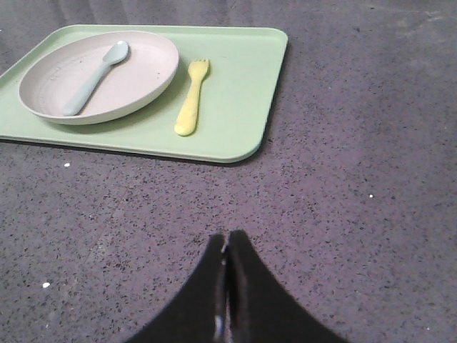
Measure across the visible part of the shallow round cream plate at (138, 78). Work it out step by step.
Actual size ≈ 19.1 cm
Edges: (21, 100), (179, 56)
Size in the image = √((179 - 21)² + (100 - 56)²) = 164 px
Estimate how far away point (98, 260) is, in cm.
28.4
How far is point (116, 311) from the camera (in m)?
0.25
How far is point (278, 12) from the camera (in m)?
0.57
